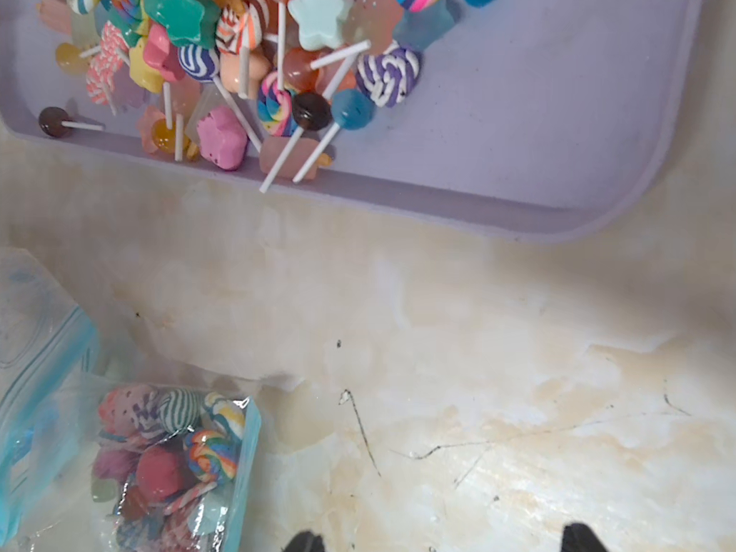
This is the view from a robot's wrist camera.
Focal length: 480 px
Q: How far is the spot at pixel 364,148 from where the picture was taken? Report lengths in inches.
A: 7.5 inches
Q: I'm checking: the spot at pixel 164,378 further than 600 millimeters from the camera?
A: nope
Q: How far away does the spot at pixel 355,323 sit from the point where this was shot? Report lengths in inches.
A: 7.9 inches
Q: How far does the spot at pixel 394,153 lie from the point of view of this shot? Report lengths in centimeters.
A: 18.2 centimeters
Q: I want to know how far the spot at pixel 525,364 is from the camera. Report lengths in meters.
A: 0.159 meters
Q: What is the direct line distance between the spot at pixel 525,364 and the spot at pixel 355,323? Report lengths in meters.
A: 0.073 meters
